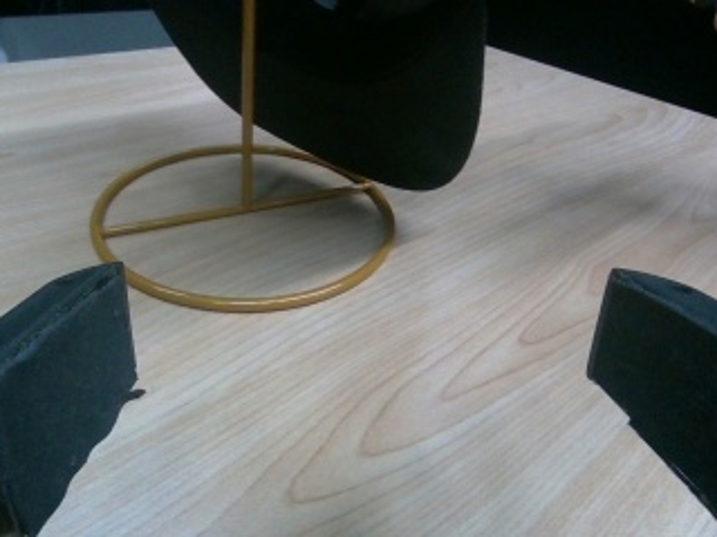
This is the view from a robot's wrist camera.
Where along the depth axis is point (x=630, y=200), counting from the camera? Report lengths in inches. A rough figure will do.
13
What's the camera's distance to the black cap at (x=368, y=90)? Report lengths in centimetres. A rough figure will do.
20
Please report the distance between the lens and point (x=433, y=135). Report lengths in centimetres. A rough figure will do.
21
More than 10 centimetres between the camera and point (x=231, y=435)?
Yes.
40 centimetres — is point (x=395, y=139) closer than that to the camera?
Yes.
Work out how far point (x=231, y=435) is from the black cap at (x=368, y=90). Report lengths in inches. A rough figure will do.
5
